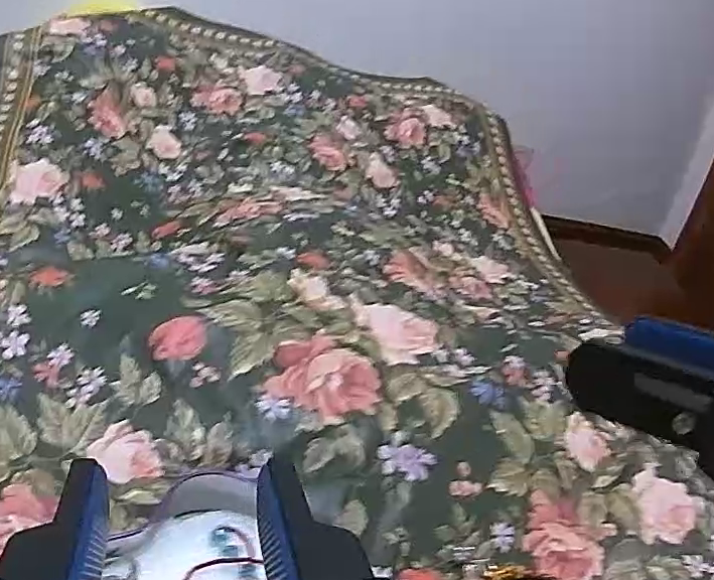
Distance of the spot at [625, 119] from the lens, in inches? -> 77.5 inches
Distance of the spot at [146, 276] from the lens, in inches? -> 13.3 inches
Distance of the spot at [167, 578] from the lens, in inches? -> 7.8 inches
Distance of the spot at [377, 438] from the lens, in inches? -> 11.6 inches
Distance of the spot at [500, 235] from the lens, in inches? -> 31.8 inches
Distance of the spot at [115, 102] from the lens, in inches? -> 24.0 inches
